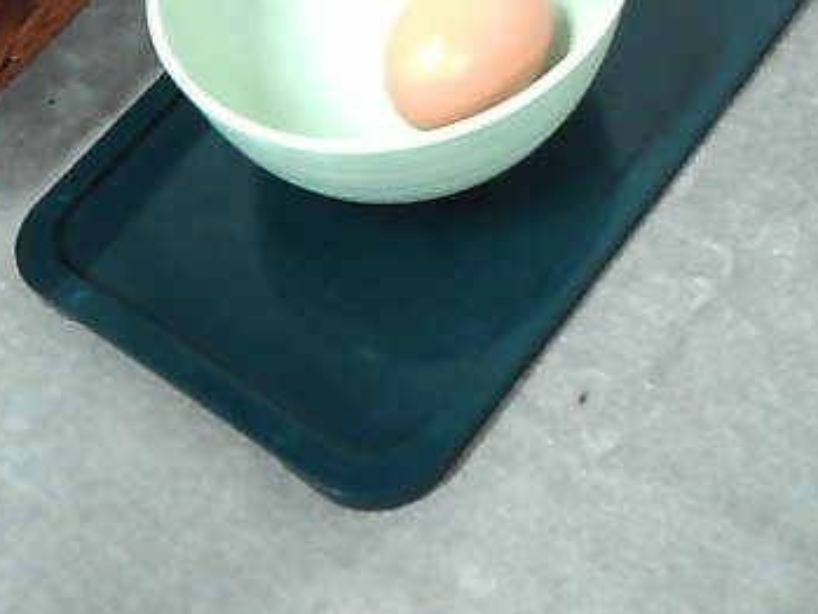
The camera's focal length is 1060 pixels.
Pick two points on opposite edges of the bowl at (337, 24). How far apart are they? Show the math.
True span ≈ 12.2 cm
Edges: (148, 24), (617, 24)
Span in the image = 617 - 148 = 469 px
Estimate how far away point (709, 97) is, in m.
0.320
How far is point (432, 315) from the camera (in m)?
0.308
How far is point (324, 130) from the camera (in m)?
0.329
